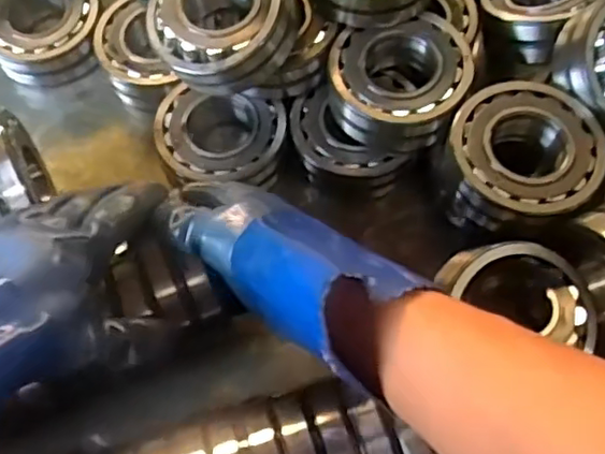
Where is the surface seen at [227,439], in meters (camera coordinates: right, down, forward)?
(-0.046, 0.129, 0.412)

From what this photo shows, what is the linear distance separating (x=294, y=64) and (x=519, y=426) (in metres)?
0.380

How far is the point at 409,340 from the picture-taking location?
0.330m

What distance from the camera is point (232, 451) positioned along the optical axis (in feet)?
1.323

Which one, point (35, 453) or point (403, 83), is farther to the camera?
point (403, 83)

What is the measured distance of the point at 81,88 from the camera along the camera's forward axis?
67.1 cm

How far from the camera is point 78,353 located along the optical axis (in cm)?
39.4

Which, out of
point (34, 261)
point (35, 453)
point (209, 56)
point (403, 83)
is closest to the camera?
point (34, 261)

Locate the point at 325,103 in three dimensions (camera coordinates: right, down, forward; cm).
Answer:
(2.0, -10.8, 58.8)

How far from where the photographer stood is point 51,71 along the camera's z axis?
65.9cm

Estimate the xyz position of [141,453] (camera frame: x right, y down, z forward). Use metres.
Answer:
(-0.100, 0.140, 0.418)

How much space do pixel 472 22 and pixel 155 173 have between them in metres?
0.325

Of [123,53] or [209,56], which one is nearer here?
[209,56]

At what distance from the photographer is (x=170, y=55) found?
1.749ft

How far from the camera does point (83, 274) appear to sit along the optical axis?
1.338 ft

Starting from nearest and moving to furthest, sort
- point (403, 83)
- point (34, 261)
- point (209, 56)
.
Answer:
point (34, 261) < point (209, 56) < point (403, 83)

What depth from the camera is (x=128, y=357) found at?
42.5cm

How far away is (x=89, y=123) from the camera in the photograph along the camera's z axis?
2.137 ft

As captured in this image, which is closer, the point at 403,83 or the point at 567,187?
the point at 567,187

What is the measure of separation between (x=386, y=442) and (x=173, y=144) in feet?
1.041

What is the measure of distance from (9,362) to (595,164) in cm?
42.3

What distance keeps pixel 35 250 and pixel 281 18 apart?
259 mm

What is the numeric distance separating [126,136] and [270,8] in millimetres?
210
